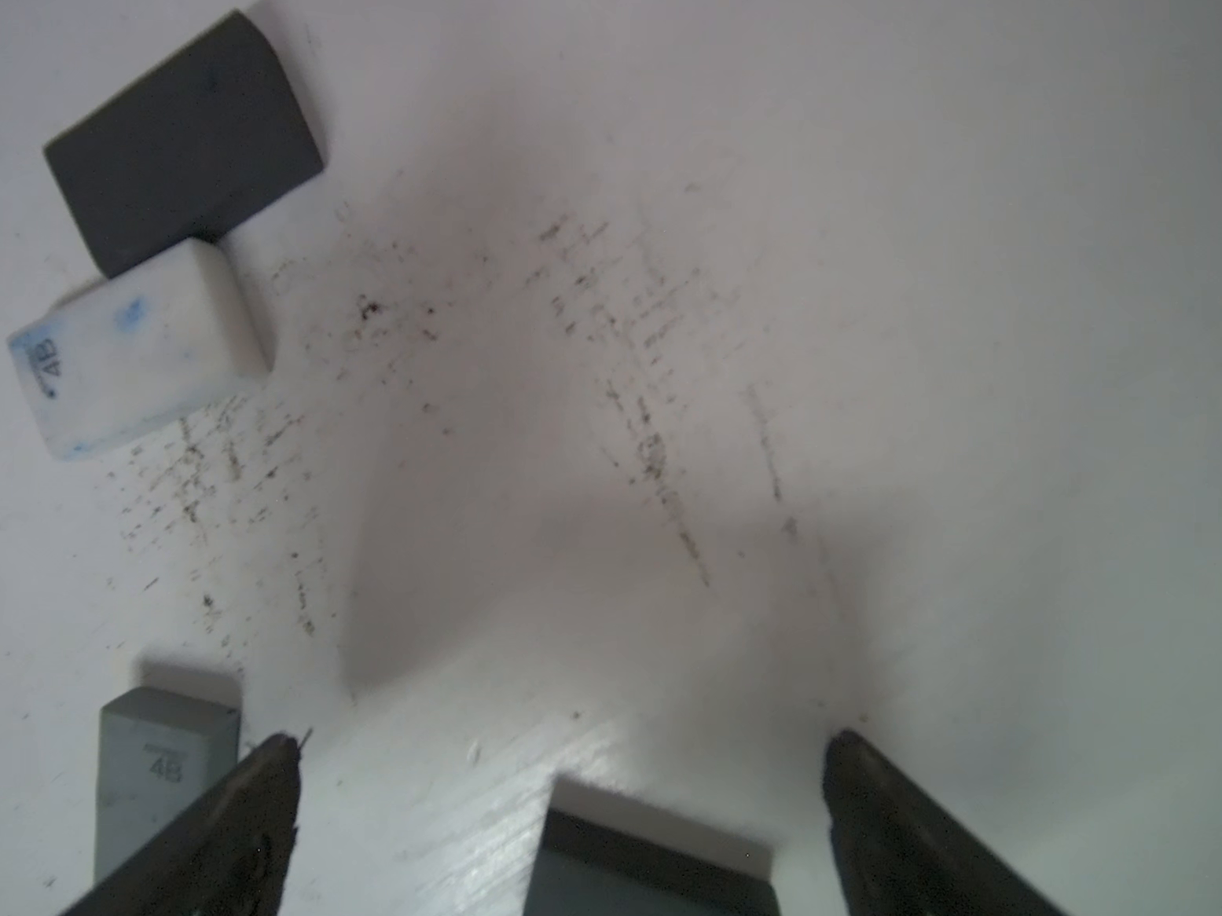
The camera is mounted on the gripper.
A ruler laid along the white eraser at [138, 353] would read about 4.7 cm.
